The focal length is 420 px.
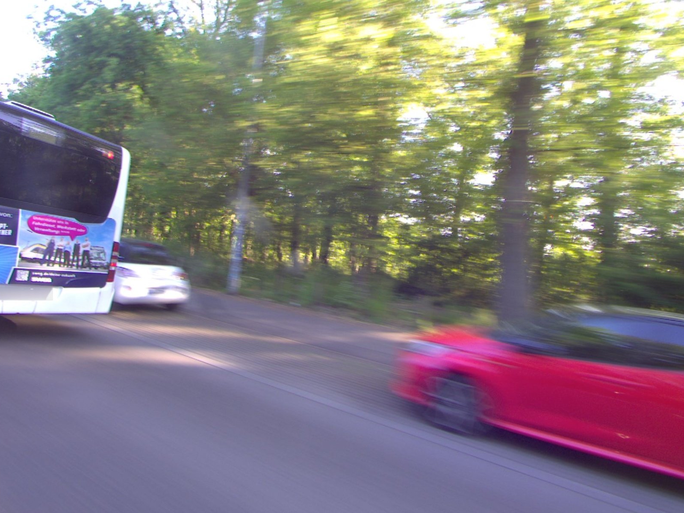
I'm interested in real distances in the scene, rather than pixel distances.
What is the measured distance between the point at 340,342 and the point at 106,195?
4.64 metres

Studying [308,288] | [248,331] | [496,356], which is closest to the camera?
[496,356]

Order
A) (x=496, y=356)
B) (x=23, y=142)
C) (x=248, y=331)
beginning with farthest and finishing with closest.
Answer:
(x=248, y=331)
(x=23, y=142)
(x=496, y=356)

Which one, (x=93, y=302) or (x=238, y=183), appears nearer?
(x=93, y=302)

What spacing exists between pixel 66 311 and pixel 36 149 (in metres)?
1.84

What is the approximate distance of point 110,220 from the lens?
564 centimetres

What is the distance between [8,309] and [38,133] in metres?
1.92

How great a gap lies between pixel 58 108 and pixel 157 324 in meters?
4.02

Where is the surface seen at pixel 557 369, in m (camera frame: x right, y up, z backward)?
(2.03, -1.03, -3.94)

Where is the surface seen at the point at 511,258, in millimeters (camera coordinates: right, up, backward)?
(3612, -48, -8976)

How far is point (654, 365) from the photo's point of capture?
3639 millimetres

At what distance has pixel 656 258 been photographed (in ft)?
28.5

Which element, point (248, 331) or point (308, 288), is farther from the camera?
point (308, 288)

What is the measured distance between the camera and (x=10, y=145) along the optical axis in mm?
4569

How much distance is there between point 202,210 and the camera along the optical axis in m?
16.2

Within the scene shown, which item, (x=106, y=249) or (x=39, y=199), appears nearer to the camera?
(x=39, y=199)

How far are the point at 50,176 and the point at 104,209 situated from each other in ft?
2.33

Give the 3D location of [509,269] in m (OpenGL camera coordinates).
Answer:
(3.60, -0.26, -9.01)

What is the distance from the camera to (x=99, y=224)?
550 centimetres

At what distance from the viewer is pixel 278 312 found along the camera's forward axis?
1075cm

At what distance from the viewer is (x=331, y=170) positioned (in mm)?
10776

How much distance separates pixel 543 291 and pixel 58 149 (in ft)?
57.3

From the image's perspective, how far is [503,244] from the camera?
9.08 m
